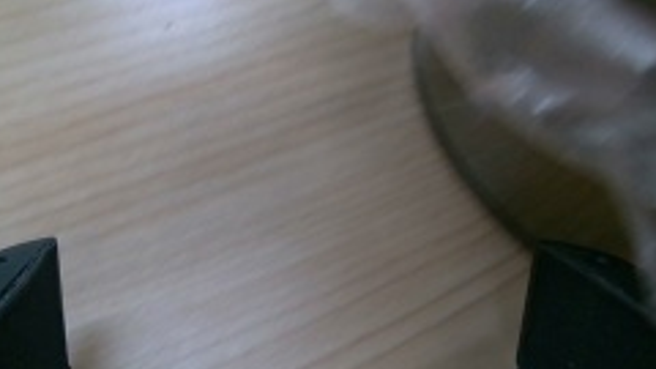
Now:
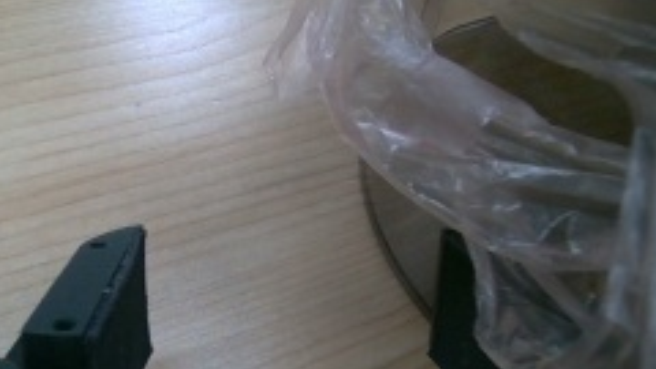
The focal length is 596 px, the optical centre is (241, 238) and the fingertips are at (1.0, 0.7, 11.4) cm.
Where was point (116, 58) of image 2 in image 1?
out of view
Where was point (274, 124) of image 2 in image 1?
[321, 36]
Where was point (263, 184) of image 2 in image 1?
[312, 101]
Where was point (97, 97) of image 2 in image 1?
[124, 19]
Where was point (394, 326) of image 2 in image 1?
[470, 241]
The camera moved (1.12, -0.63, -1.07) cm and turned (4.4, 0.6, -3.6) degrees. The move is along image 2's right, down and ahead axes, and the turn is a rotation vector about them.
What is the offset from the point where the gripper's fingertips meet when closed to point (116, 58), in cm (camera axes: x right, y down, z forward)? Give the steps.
Match in image 1: out of view, so can't triangulate
Depth: about 17.2 cm
Right of the camera = (x - centre x) * depth / focal length = (116 - 241) * 17.2 / 596 = -3.6 cm
Down from the camera = (y - centre y) * depth / focal length = (58 - 238) * 17.2 / 596 = -5.2 cm
Offset = (right, down, depth) - fingertips = (-3.6, -5.2, 17.2) - (1.0, 0.7, 11.4) = (-4.6, -5.9, 5.8) cm
Is that point where the fingertips would close? no
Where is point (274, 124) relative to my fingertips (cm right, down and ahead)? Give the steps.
Match in image 1: (321, 36)
Lens distortion: small
Without the rotation = (321, 36) rotated by (-4.4, -0.6, 3.6) degrees = (324, 91)
Shift in x = 324 - 274 = 50 px
Pixels from centre = 324 - 241 = 83 px
Depth = (focal length * move right - pixels from centre * move ahead) / shift = (596 * 1.12 - 83 * (-1.07)) / 50 = (667.52 - (-88.81)) / 50 = 756.33 / 50 = 15.1 cm
Right of the camera = (x - centre x) * depth / focal length = (274 - 241) * 15.1 / 596 = 0.8 cm
Down from the camera = (y - centre y) * depth / focal length = (124 - 238) * 15.1 / 596 = -2.9 cm
Offset = (right, down, depth) - fingertips = (0.8, -2.9, 15.1) - (1.0, 0.7, 11.4) = (-0.2, -3.6, 3.7) cm
Is that point where the fingertips would close? no
